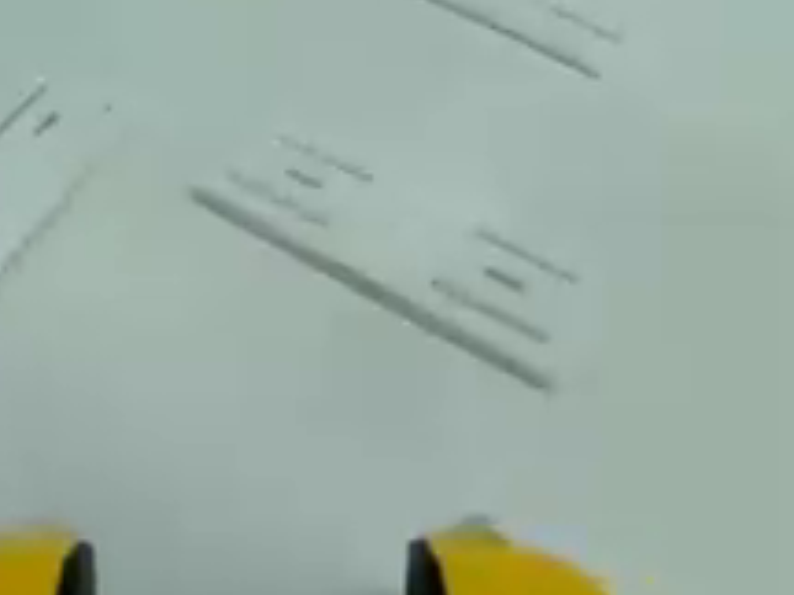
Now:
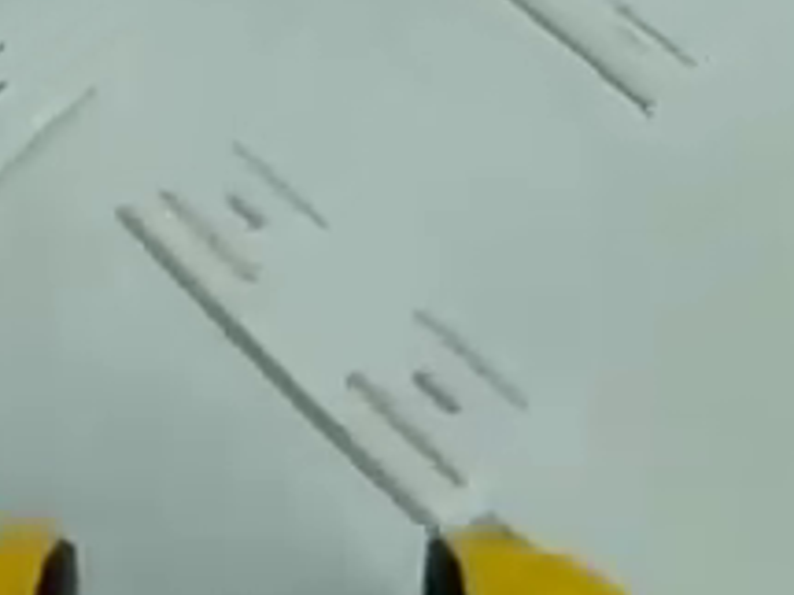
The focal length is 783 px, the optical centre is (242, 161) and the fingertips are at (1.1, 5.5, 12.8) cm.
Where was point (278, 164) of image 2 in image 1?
[319, 144]
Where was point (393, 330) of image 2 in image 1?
[458, 244]
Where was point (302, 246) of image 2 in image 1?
[360, 196]
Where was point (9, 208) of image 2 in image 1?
[92, 208]
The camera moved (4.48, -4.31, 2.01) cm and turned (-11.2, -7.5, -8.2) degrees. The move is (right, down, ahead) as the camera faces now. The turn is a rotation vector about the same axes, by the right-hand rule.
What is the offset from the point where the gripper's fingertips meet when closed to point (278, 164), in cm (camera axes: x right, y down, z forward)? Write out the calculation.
Match in image 1: (319, 144)
Lens distortion: small
Without the rotation = (319, 144) rotated by (11.2, 7.5, 8.2) degrees = (440, 6)
Shift in x = 440 - 278 = 162 px
Pixels from centre = 440 - 242 = 198 px
Depth = (focal length * move right - pixels from centre * move ahead) / shift = (783 * 4.48 - 198 * 2.01) / 162 = (3507.84 - 397.98) / 162 = 3109.86 / 162 = 19.2 cm
Right of the camera = (x - centre x) * depth / focal length = (278 - 242) * 19.2 / 783 = 0.9 cm
Down from the camera = (y - centre y) * depth / focal length = (164 - 161) * 19.2 / 783 = 0.1 cm
From the fingertips = (right, down, depth) - fingertips = (0.9, 0.1, 19.2) - (1.1, 5.5, 12.8) = (-0.2, -5.4, 6.4) cm
Would the fingertips close on that exact spot? no
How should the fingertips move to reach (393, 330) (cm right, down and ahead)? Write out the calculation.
Match in image 1: (458, 244)
Lens distortion: small
Without the rotation = (458, 244) rotated by (11.2, 7.5, 8.2) degrees = (568, 130)
Shift in y = 130 - 330 = -200 px
Pixels from centre = 130 - 161 = -31 px
Depth = (focal length * move down - pixels from centre * move ahead) / shift = (783 * (-4.31) - (-31) * 2.01) / (-200) = (-3374.73 - (-62.31)) / (-200) = -3312.42 / (-200) = 16.6 cm
Right of the camera ≈ 3.3 cm
Down from the camera ≈ 3.7 cm
From the fingertips = (right, down, depth) - fingertips = (3.3, 3.7, 16.6) - (1.1, 5.5, 12.8) = (2.2, -1.8, 3.8) cm
Would the fingertips close on that exact spot? no
